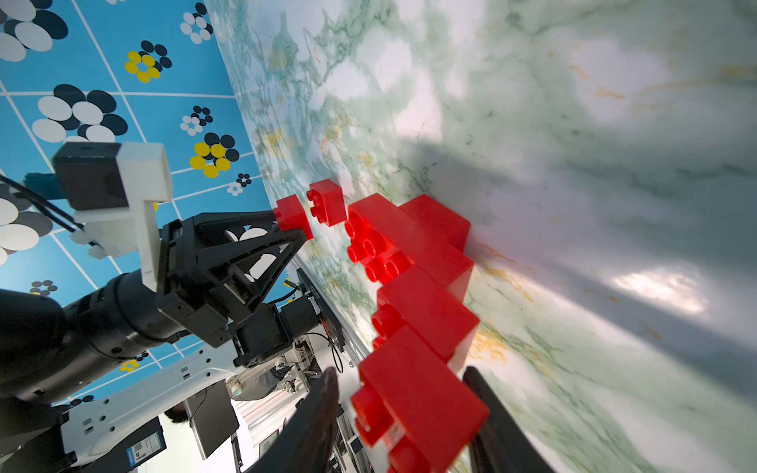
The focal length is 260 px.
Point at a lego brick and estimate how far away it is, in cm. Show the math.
Location: (324, 194)
Endpoints: (321, 181), (332, 225)
Span in the image = √((332 − 321)² + (225 − 181)²) = 45 px
True span ≈ 3.8 cm
Depth = focal length × true span ÷ span in the image = 260 × 3.8 ÷ 45 = 22.0 cm
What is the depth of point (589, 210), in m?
0.082
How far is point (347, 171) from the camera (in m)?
0.203
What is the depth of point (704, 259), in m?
0.066
